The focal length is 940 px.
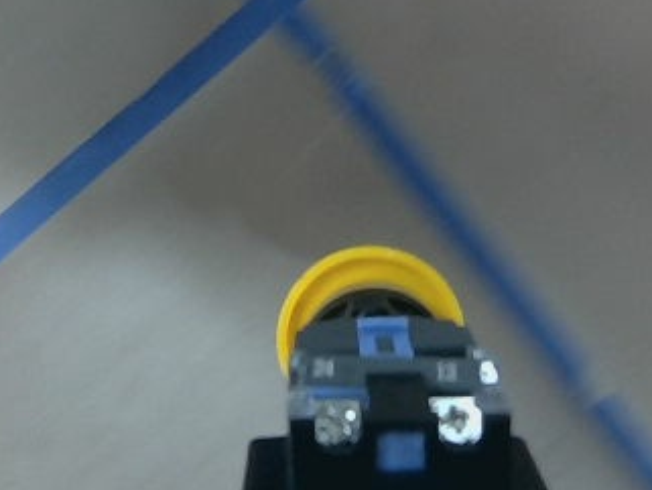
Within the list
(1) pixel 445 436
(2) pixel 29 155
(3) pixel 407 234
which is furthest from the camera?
(3) pixel 407 234

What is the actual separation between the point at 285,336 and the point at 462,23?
14.1 centimetres

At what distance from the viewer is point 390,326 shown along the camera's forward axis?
0.509 feet

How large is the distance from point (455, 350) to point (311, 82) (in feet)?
0.503

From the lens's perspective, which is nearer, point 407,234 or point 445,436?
point 445,436

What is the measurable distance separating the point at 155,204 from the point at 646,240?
6.26 inches

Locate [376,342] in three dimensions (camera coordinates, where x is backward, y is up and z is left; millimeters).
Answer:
(-151, -15, -8)

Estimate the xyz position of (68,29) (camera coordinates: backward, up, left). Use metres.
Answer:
(-0.272, 0.063, 0.076)

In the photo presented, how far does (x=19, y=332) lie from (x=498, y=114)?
0.529ft

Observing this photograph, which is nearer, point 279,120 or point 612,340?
point 279,120

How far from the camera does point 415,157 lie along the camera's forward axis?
0.294 m

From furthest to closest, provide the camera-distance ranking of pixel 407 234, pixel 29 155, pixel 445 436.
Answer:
pixel 407 234 → pixel 29 155 → pixel 445 436

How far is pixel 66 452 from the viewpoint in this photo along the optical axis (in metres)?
0.290

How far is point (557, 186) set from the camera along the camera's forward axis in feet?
0.995

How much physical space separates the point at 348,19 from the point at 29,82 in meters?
0.097

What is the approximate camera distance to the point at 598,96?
0.988 ft

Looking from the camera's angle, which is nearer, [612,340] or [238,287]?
[238,287]

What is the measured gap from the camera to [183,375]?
0.293 m

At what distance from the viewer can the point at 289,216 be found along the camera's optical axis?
0.291 meters

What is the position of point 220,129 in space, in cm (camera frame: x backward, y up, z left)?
(-28.4, 3.5, 3.2)

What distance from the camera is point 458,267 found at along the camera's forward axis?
30.0cm

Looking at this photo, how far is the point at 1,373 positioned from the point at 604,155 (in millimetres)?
199

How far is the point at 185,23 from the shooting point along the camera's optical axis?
277 mm
